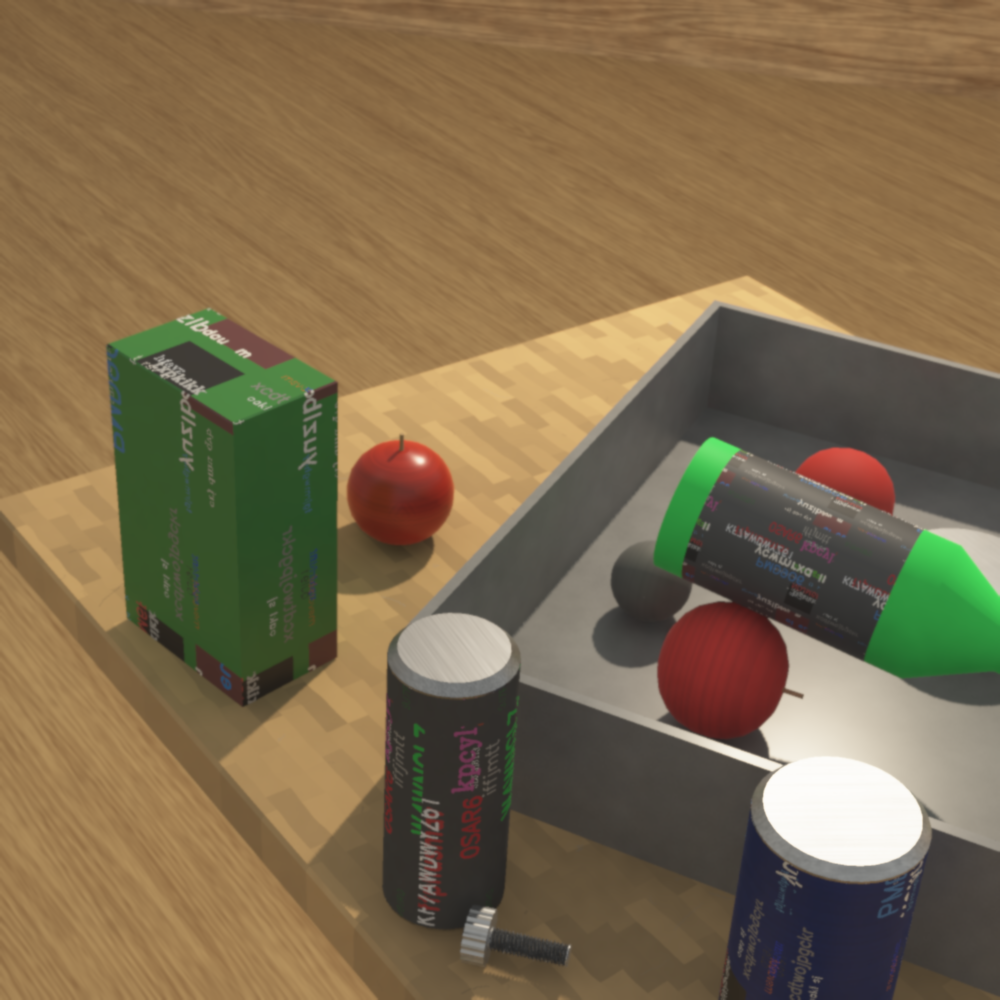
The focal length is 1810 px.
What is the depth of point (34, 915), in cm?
174.4
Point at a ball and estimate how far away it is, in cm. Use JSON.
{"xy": [647, 585], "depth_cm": 93.0}
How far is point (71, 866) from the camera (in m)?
1.801
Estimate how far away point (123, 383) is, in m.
0.855
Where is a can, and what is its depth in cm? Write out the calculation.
Position in the image: (448, 768)
Edges: (385, 769), (512, 774)
Span in pixels = sqrt((512 - 385)^2 + (774 - 769)^2) = 127 px
Actual span ≈ 5.1 cm
Depth = focal length * actual span / span in pixels = 1810 * 5.1 / 127 = 72.7 cm
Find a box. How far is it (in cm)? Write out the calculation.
Position in the image: (227, 501)
Edges: (217, 313), (247, 704)
Span in pixels = sqrt((247 - 217)^2 + (704 - 313)^2) = 392 px
Actual span ≈ 19.1 cm
Depth = focal length * actual span / span in pixels = 1810 * 19.1 / 392 = 88.2 cm
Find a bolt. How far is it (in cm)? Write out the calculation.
Position in the image: (499, 940)
Edges: (464, 932), (569, 956)
Span in pixels = sqrt((569 - 464)^2 + (956 - 932)^2) = 108 px
Actual span ≈ 4.4 cm
Depth = focal length * actual span / span in pixels = 1810 * 4.4 / 108 = 73.7 cm
